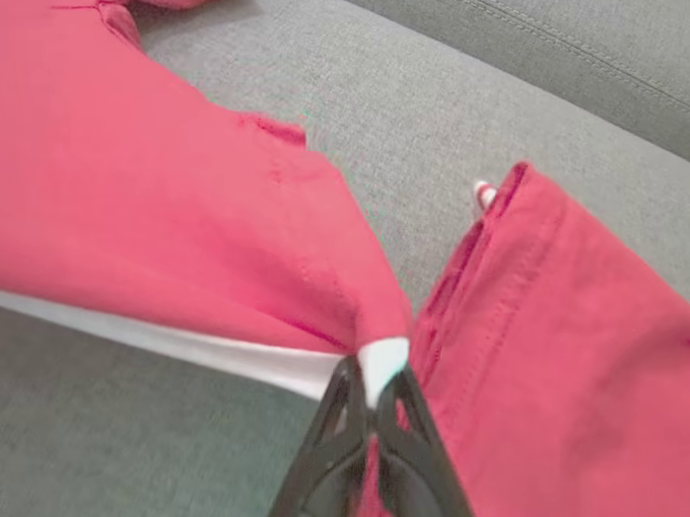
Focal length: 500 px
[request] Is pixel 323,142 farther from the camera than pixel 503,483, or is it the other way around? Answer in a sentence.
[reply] Of pixel 323,142 and pixel 503,483, the one sitting further away is pixel 323,142.
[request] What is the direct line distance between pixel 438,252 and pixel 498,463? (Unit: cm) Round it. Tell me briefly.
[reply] Straight-line distance, pixel 438,252 to pixel 498,463: 10 cm.
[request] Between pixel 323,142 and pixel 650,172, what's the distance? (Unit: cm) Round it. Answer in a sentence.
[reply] The straight-line distance between pixel 323,142 and pixel 650,172 is 21 cm.
